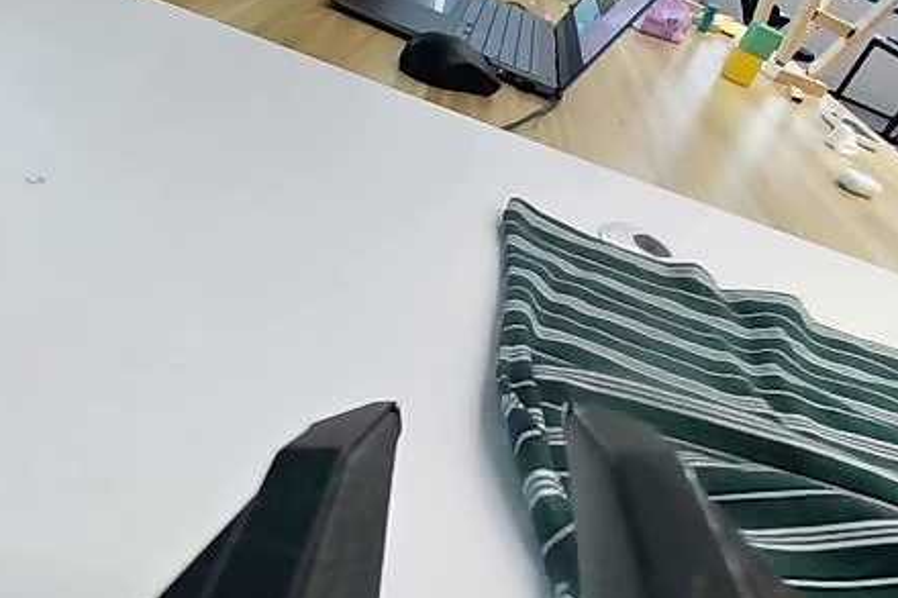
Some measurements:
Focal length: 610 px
> Length of the mouse located at 452,64 in inches?
3.2 inches
> Let's figure out how wide the mouse located at 452,64 is. Measure in inches.
1.7 inches
